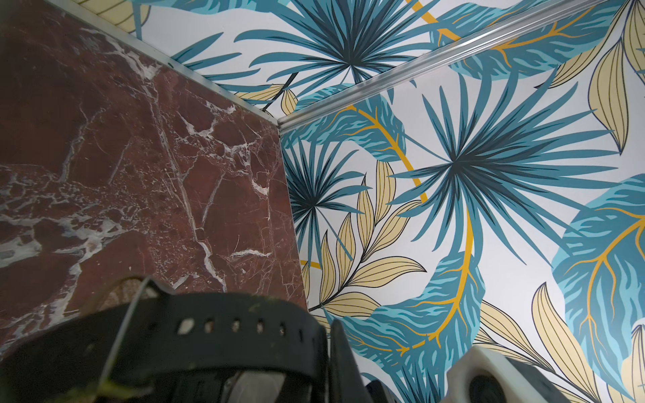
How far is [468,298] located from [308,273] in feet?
1.461

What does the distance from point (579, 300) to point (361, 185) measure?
52.4 centimetres

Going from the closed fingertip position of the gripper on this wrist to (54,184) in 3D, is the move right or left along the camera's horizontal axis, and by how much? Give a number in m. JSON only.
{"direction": "left", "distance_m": 0.288}

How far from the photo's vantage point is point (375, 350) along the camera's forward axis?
2.125 feet

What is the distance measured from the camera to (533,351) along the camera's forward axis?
503 millimetres

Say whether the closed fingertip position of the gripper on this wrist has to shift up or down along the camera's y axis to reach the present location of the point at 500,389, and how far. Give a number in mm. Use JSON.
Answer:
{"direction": "down", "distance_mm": 34}

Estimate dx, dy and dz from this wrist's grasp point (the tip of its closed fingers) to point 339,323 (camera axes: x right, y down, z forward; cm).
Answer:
(0.7, -0.4, -0.5)

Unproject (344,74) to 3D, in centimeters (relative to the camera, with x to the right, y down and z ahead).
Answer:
(6.1, -31.5, 60.2)

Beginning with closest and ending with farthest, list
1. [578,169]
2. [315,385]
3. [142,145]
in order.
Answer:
[315,385], [142,145], [578,169]

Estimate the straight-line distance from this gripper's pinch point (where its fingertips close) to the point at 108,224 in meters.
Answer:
0.321

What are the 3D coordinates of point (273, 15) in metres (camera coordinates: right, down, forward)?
(-0.085, -0.305, 0.397)

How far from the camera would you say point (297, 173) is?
0.756 m

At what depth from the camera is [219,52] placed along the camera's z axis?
444 mm

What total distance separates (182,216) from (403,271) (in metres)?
0.537

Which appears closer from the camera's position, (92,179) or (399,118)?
(92,179)

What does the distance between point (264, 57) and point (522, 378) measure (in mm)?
570

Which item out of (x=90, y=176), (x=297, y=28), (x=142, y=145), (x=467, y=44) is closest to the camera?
(x=90, y=176)

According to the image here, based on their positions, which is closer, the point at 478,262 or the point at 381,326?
the point at 478,262

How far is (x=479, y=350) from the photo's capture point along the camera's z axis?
11.6 centimetres

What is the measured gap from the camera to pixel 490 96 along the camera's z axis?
546 mm

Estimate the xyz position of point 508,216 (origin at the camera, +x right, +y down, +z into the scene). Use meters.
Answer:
(0.434, 0.035, 0.525)

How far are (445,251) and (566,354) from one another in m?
0.296

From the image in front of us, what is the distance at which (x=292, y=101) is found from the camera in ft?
2.197

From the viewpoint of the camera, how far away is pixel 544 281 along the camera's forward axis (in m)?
0.496

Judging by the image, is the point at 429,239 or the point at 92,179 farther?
the point at 429,239

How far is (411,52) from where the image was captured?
0.567 meters

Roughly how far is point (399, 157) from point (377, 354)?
0.528m
